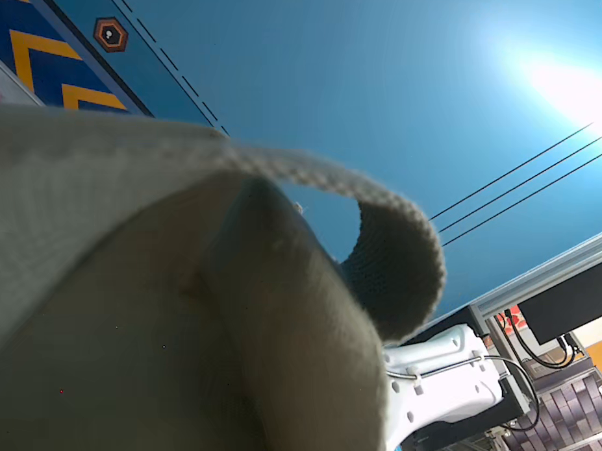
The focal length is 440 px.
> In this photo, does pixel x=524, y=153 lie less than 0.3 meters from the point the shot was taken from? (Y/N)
N
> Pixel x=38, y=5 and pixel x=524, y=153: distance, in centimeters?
78.3 centimeters
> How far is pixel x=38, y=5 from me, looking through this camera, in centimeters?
63.0 centimeters
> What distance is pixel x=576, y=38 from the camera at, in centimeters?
64.8 centimeters
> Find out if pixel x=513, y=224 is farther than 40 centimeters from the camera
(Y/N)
Y
